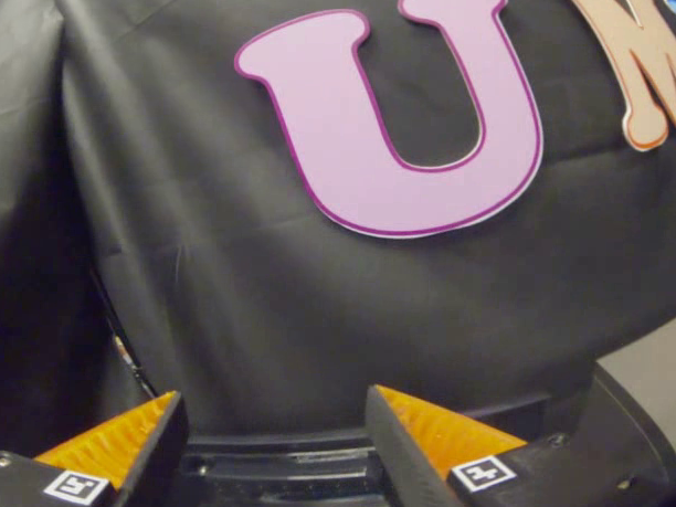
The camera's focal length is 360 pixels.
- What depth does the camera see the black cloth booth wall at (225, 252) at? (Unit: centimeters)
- About 36 centimeters from the camera.
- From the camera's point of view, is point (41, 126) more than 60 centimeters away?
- No.
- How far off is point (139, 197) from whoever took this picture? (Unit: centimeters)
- It's 34 centimeters away.
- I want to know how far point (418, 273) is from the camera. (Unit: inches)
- Depth: 14 inches.
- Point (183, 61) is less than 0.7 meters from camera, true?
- Yes.
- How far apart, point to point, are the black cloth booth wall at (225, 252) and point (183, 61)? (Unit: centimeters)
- 25 centimeters
